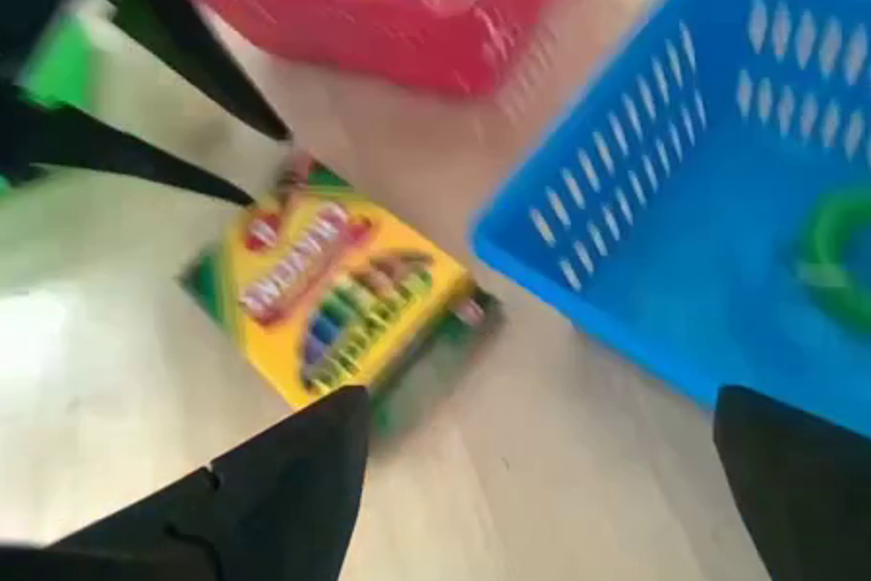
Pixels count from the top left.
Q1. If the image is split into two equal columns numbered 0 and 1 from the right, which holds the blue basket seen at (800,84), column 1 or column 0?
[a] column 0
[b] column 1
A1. [a] column 0

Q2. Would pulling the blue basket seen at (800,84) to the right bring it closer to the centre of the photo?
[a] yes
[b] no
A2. [b] no

